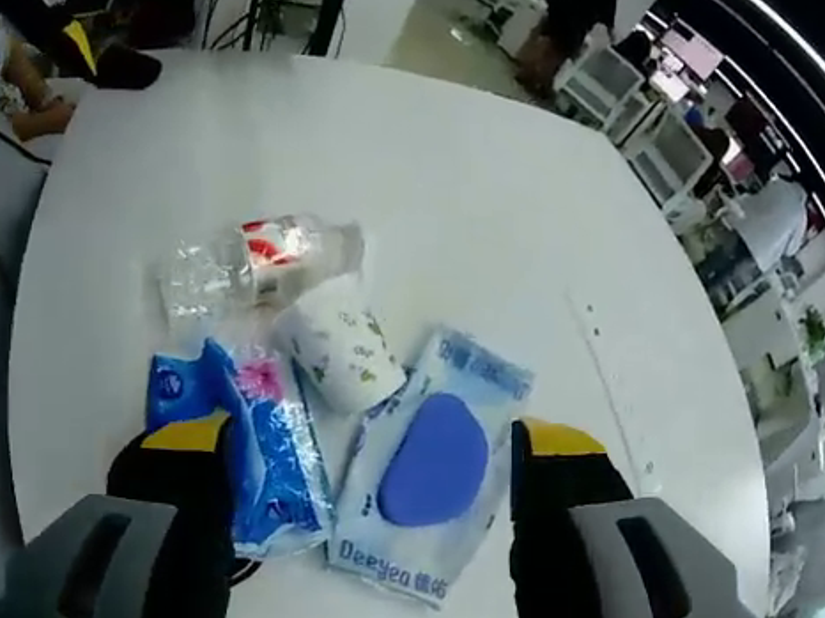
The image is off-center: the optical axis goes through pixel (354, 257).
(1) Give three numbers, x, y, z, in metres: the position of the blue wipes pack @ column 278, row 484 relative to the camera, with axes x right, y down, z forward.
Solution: (-0.051, 0.127, 0.181)
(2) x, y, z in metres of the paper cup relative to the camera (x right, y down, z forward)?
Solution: (-0.024, 0.043, 0.224)
